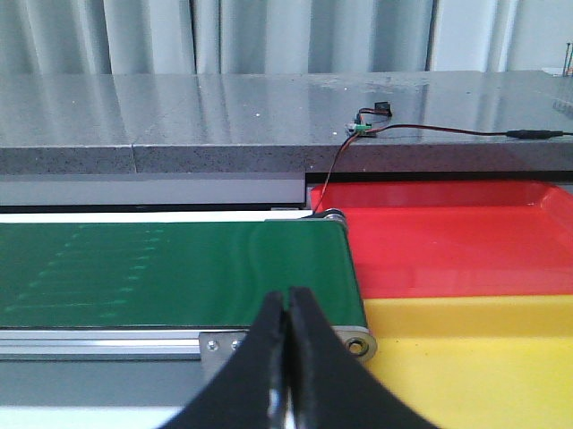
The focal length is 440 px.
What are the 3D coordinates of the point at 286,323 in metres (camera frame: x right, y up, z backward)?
(0.001, -0.026, -0.094)

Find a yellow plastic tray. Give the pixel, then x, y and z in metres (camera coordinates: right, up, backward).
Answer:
[474, 358], at (0.150, -0.121, -0.348)

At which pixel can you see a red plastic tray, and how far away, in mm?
(448, 236), 527 mm

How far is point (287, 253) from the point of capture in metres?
0.37

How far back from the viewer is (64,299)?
0.32 m

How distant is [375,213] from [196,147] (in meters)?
0.25

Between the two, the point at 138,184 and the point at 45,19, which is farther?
the point at 45,19

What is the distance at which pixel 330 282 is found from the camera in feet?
1.08

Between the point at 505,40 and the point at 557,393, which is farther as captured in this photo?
the point at 505,40

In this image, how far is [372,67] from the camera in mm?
1112

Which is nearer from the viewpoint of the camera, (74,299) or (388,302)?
(74,299)

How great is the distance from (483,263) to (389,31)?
0.78 m

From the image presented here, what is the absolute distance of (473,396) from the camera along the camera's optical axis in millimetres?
315

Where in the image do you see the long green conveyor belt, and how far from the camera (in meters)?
(171, 273), 0.347 meters

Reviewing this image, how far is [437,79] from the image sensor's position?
982mm

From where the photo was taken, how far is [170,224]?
1.377ft

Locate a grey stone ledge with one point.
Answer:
(180, 117)

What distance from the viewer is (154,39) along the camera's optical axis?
3.631 feet

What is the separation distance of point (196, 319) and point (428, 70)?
100.6cm

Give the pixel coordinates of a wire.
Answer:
(383,128)

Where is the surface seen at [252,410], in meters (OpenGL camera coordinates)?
(-0.004, -0.030, -0.065)

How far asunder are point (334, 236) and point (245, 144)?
22.1 centimetres
